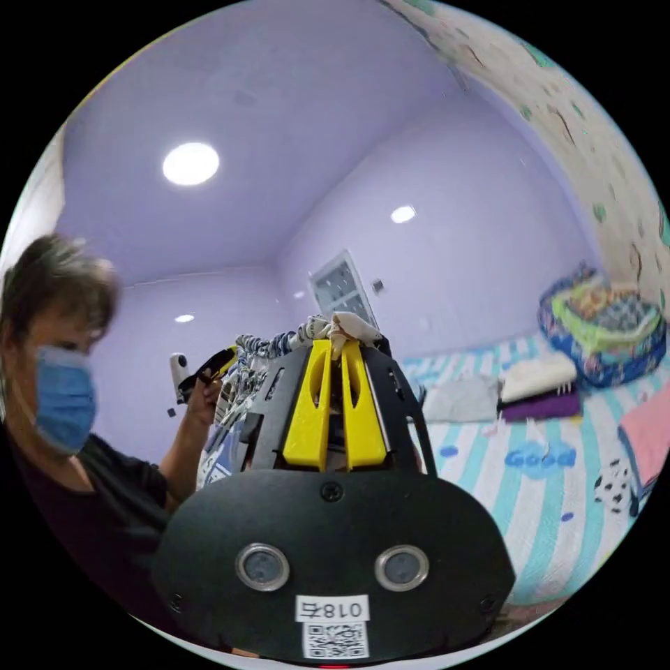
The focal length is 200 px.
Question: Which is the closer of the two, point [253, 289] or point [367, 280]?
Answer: Point [367, 280]

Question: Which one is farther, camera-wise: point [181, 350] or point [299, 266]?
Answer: Point [299, 266]

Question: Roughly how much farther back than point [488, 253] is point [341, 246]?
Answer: 1.02m

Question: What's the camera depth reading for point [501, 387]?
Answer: 0.71m

